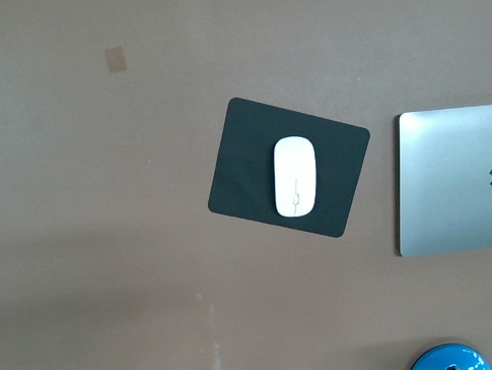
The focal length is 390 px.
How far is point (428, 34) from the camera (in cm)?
54.2
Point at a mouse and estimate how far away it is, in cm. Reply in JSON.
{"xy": [293, 151], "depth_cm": 55.0}
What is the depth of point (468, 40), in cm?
54.7
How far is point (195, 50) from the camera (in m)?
0.528
